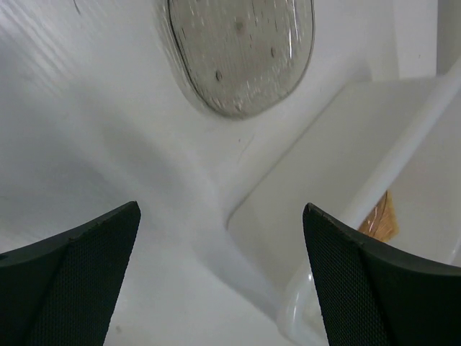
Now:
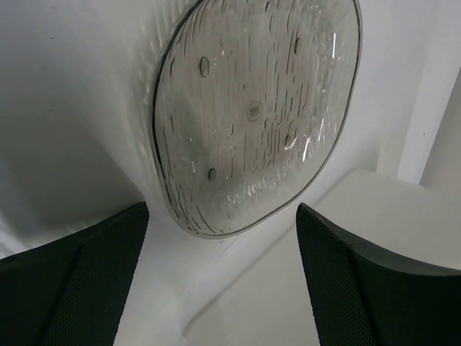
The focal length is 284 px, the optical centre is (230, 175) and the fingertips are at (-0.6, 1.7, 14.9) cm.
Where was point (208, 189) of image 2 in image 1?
[218, 87]
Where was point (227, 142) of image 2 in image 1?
[225, 50]
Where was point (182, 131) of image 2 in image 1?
[191, 39]
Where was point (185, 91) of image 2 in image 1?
[188, 11]
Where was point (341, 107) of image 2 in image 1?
[309, 23]
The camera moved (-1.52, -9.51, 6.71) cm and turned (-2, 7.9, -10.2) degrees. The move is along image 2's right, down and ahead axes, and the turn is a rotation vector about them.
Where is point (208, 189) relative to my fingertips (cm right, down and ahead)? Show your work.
Same point in image 1: (218, 87)
Lens distortion: small
Without the rotation = (218, 87) rotated by (2, -7.9, 10.2) degrees = (195, 71)
Shift in y = 71 − 189 = -118 px
Pixels from centre = 71 − 175 = -104 px
Depth = (focal length × move down − pixels from centre × move ahead) ÷ shift = (284 × (-9.51) − (-104) × 6.71) ÷ (-118) = (-2700.84 − (-697.84)) ÷ (-118) = -2003 ÷ (-118) = 17.0 cm
Right of the camera = (x − centre x) × depth ÷ focal length = (208 − 230) × 17.0 ÷ 284 = -1.3 cm
Down from the camera = (y − centre y) × depth ÷ focal length = (189 − 175) × 17.0 ÷ 284 = 0.8 cm
Offset = (right, down, depth) − fingertips = (-1.3, 0.8, 17.0) − (-0.6, 1.7, 14.9) = (-0.7, -0.9, 2.1) cm
Between the fingers? no
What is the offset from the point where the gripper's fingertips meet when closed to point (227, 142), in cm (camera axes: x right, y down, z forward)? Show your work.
Same point in image 1: (225, 50)
Lens distortion: small
Without the rotation = (225, 50) rotated by (2, -7.9, 10.2) degrees = (209, 35)
Shift in y = 35 − 142 = -107 px
Pixels from centre = 35 − 175 = -140 px
Depth = (focal length × move down − pixels from centre × move ahead) ÷ shift = (284 × (-9.51) − (-140) × 6.71) ÷ (-107) = (-2700.84 − (-939.4)) ÷ (-107) = -1761.44 ÷ (-107) = 16.5 cm
Right of the camera = (x − centre x) × depth ÷ focal length = (227 − 230) × 16.5 ÷ 284 = -0.2 cm
Down from the camera = (y − centre y) × depth ÷ focal length = (142 − 175) × 16.5 ÷ 284 = -1.9 cm
Offset = (right, down, depth) − fingertips = (-0.2, -1.9, 16.5) − (-0.6, 1.7, 14.9) = (0.4, -3.6, 1.6) cm
Between the fingers? no
